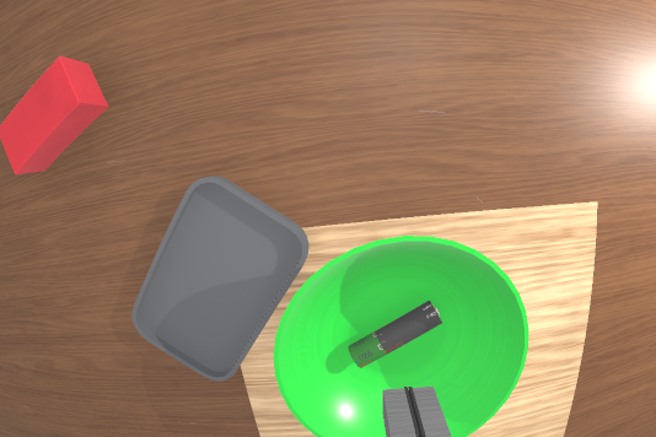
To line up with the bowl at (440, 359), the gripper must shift right.
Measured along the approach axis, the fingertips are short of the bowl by 9.6 centimetres.
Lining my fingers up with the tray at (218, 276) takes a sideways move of 11.7 centimetres to the left.
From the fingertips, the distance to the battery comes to 8.0 centimetres.
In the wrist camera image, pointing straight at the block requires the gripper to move up.
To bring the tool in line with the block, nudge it left.
